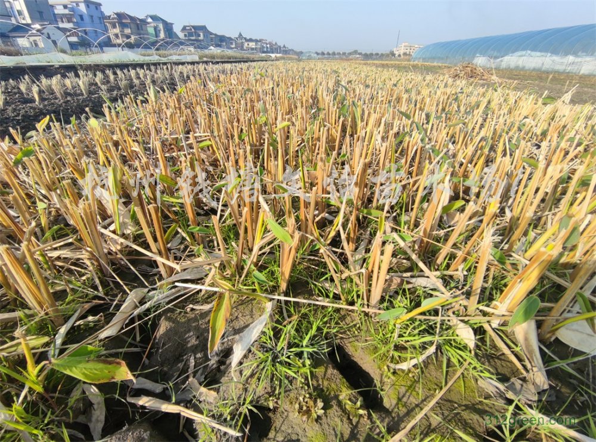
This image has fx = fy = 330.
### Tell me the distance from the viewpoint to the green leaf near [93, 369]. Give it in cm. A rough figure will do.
about 52 cm

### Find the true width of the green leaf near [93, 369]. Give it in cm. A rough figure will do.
about 4 cm

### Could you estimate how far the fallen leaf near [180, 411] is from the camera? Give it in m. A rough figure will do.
about 0.53 m

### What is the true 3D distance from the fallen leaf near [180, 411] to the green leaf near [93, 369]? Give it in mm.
about 152 mm

